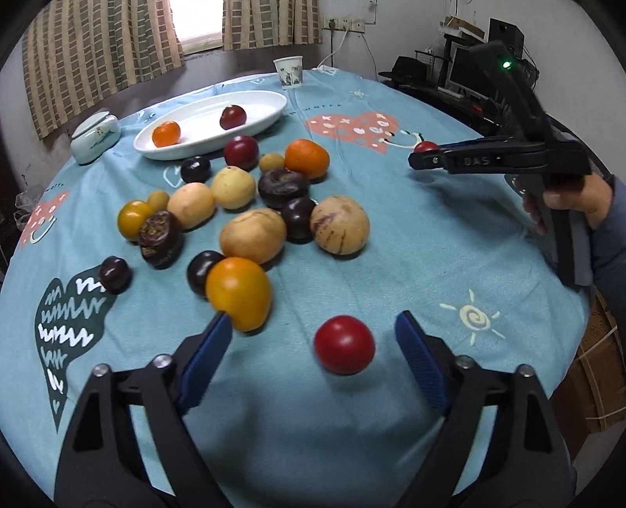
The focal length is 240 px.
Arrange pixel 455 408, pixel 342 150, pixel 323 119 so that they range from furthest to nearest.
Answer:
pixel 323 119 → pixel 342 150 → pixel 455 408

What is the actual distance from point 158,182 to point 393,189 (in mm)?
268

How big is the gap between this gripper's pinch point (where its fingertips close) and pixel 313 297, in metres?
0.019

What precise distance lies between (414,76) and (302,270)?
4.402 ft

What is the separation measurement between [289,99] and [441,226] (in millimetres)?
399

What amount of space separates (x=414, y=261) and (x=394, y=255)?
0.016m

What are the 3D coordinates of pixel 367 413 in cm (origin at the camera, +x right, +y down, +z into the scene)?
(2.8, 8.6, 10.1)

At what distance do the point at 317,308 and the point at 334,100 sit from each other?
0.426 meters

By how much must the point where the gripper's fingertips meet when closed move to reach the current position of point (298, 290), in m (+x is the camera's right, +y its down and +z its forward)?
(-0.009, -0.007, 0.022)

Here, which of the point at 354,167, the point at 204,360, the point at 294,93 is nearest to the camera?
the point at 204,360

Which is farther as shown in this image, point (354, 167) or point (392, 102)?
point (392, 102)

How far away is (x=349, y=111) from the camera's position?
36.0 centimetres

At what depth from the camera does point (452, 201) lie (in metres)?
0.215

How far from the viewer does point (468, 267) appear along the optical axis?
6.35 inches

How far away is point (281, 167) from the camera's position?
0.229 m

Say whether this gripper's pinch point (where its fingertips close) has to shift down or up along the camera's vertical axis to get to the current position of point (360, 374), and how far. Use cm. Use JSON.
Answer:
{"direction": "down", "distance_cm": 3.4}

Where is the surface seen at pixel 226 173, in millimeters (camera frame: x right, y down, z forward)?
(-72, -63, 187)

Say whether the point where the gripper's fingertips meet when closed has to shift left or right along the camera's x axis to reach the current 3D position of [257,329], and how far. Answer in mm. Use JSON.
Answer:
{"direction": "left", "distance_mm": 33}

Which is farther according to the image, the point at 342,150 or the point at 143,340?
the point at 342,150

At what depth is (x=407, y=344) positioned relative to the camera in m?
0.096

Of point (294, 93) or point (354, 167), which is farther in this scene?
point (294, 93)

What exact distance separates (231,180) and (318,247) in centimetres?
9.1

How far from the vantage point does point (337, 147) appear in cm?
27.9

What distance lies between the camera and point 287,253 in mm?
173

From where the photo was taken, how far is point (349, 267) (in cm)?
16.5

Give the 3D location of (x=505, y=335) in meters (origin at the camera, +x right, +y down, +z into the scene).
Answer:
(0.134, 0.061, 0.119)

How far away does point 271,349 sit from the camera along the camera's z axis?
127 millimetres
